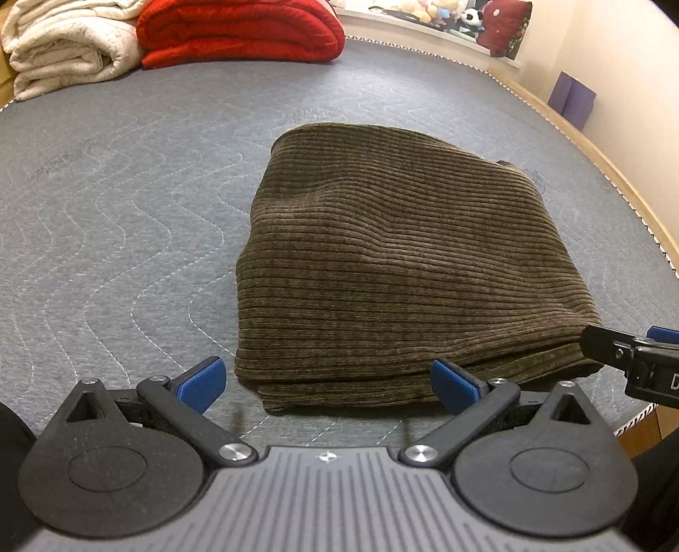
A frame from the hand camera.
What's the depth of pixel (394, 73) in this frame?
750 mm or so.
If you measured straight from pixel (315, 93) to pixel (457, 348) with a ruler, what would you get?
Looks like 558 mm.
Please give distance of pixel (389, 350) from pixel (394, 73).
approx 871 mm
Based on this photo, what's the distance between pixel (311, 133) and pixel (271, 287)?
approx 161 mm
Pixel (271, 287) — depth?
Roughly 190 mm from the viewpoint.
